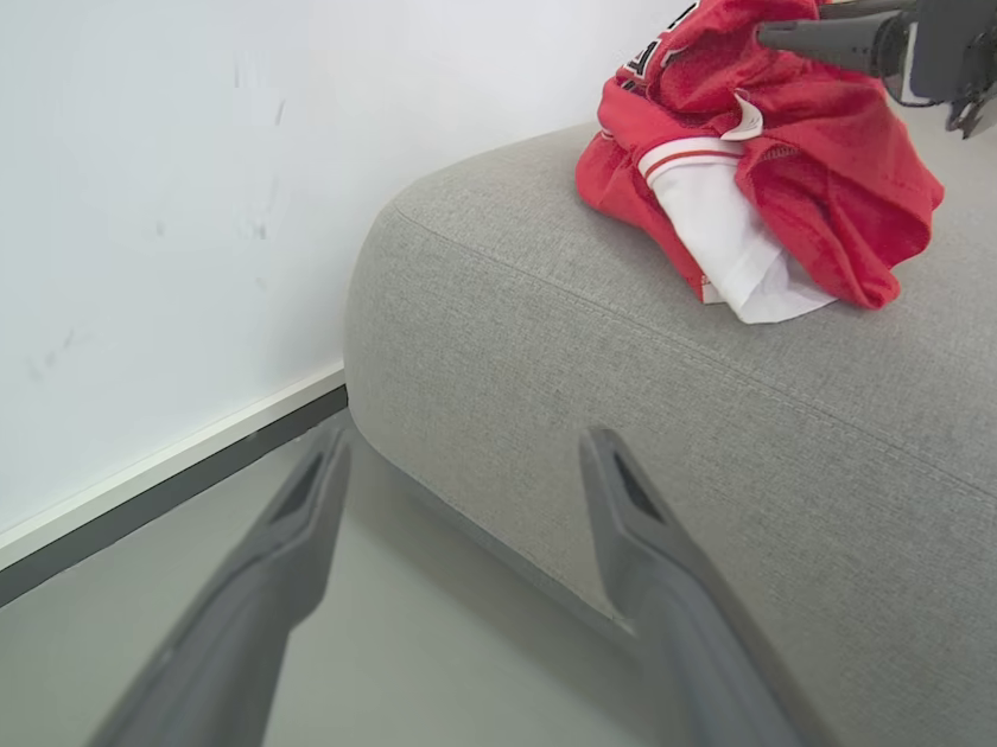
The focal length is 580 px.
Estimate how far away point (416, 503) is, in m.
0.61
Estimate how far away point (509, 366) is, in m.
0.38
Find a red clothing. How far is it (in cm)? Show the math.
Location: (805, 176)
Endpoints: (669, 25), (824, 307)
Span in pixels = sqrt((824 - 669)**2 + (307 - 25)**2) = 322 px
True span ~ 18.7 cm
Distance from the camera = focal length * true span / span in pixels = 580 * 18.7 / 322 = 33.7 cm
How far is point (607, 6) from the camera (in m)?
0.72
